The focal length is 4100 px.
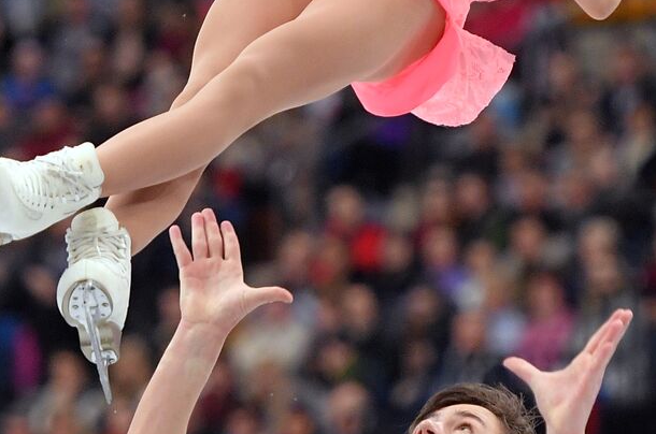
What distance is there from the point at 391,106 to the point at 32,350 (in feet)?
38.1

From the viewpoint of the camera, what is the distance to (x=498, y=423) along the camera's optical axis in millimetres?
7267

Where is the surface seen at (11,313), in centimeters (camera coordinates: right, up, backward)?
(-161, -49, -2089)

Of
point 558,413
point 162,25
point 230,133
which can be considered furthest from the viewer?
point 162,25

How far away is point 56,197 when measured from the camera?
7625 mm

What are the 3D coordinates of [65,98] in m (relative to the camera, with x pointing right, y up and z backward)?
(-1.48, 0.67, -23.07)

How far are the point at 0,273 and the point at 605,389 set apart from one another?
14.2ft

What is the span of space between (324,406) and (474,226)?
2133 millimetres

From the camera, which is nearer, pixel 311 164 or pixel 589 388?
pixel 589 388

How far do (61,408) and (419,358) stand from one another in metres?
2.02

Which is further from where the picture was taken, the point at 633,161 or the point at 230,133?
the point at 633,161

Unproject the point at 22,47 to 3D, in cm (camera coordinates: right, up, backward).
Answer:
(-178, 99, -2386)

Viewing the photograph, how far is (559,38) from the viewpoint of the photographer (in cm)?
2188

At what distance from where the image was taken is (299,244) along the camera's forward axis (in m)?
20.3

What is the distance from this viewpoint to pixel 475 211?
2021 cm

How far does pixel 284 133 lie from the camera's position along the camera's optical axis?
22093mm

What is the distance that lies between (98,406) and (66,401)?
275 mm

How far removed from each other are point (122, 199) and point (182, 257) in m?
0.88

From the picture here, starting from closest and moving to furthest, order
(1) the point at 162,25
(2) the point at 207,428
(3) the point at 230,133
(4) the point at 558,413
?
1. (4) the point at 558,413
2. (3) the point at 230,133
3. (2) the point at 207,428
4. (1) the point at 162,25

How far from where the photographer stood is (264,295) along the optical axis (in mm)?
7326

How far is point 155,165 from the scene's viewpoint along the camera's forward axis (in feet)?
25.8

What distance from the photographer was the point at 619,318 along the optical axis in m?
6.46
